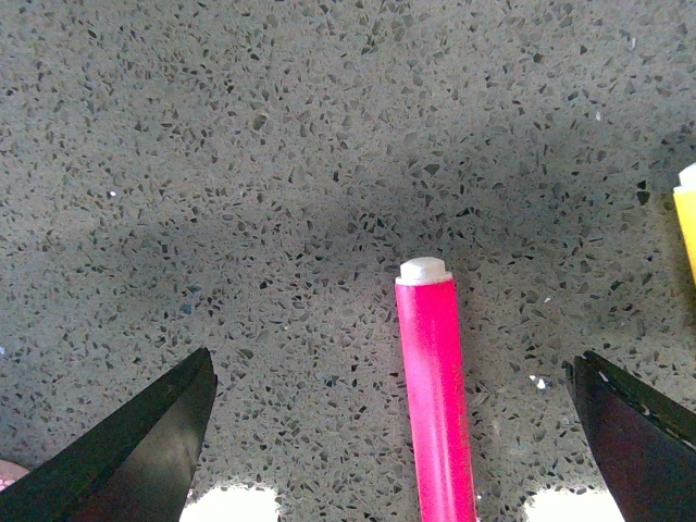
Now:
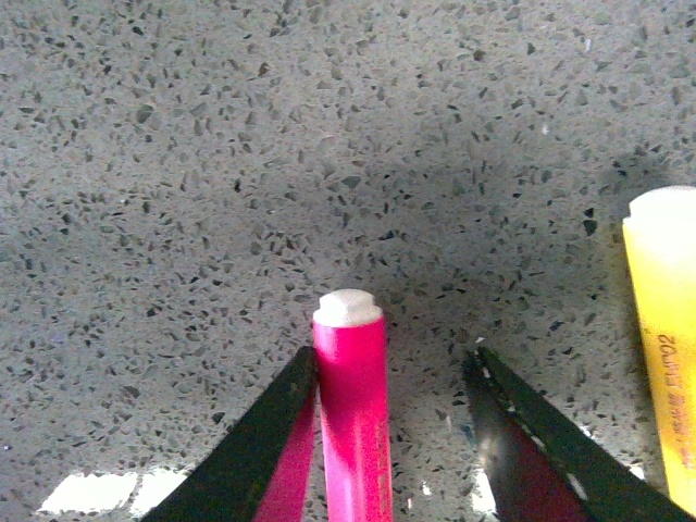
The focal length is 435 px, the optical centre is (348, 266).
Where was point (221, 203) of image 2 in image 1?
[322, 192]
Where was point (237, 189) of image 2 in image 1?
[336, 179]
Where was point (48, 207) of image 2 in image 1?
[181, 201]
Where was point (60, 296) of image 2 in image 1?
[189, 274]
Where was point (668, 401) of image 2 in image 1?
out of view
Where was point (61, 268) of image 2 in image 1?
[190, 250]
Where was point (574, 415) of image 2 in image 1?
[637, 366]
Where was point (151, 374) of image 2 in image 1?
[263, 338]
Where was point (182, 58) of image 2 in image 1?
[290, 76]
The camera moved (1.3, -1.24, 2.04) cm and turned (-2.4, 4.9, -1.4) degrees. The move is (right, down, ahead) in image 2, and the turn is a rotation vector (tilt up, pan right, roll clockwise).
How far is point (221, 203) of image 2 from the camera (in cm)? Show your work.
Same point in image 1: (322, 192)
Lens distortion: small
Corrected for the turn = (322, 192) rotated by (2.4, -4.9, 1.4) degrees = (286, 171)
Disparity in x = 286 - 221 = 65 px
Pixels from centre = 286 - 348 = -62 px
Depth = (focal length * move right - pixels from centre * move ahead) / disparity = (435 * 1.3 - (-62) * 2.04) / 65 = (565.5 - (-126.48)) / 65 = 691.98 / 65 = 10.6 cm
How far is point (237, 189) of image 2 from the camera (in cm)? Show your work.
Same point in image 1: (336, 179)
Lens distortion: small
Corrected for the turn = (336, 179) rotated by (2.4, -4.9, 1.4) degrees = (301, 159)
Disparity in x = 301 - 237 = 64 px
Pixels from centre = 301 - 348 = -47 px
Depth = (focal length * move right - pixels from centre * move ahead) / disparity = (435 * 1.3 - (-47) * 2.04) / 64 = (565.5 - (-95.88)) / 64 = 661.38 / 64 = 10.3 cm
